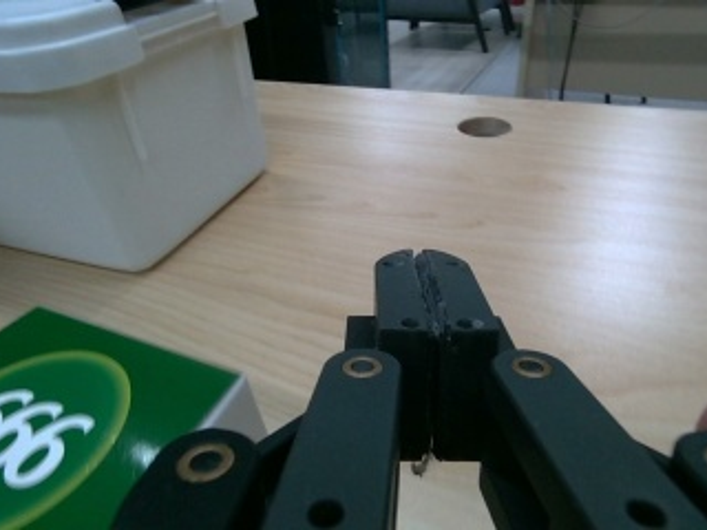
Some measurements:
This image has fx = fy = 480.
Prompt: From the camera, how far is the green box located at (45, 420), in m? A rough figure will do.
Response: The green box located at (45, 420) sits about 0.13 meters away.

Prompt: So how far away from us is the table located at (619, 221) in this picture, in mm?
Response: 298 millimeters from the camera.

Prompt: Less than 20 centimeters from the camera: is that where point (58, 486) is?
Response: Yes

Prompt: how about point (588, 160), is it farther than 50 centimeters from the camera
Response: No

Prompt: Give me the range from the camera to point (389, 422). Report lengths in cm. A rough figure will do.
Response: Close to 6 centimeters.

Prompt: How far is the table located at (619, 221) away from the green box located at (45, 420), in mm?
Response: They're about 310 millimeters apart.

